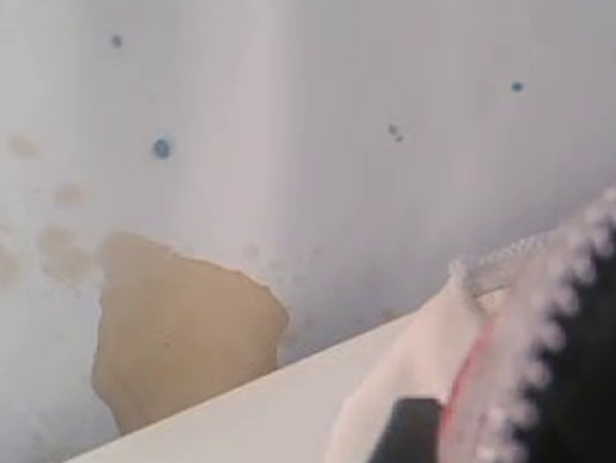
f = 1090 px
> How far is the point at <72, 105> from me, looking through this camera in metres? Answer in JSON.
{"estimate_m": 0.561}
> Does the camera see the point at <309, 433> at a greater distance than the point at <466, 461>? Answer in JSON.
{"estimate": true}
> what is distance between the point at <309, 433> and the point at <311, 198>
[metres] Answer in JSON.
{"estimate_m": 0.128}
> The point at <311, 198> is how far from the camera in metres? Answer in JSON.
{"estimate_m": 0.612}
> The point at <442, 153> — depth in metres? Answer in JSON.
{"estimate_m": 0.610}
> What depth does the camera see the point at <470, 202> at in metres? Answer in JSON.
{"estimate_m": 0.631}
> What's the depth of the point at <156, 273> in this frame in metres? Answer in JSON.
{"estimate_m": 0.622}
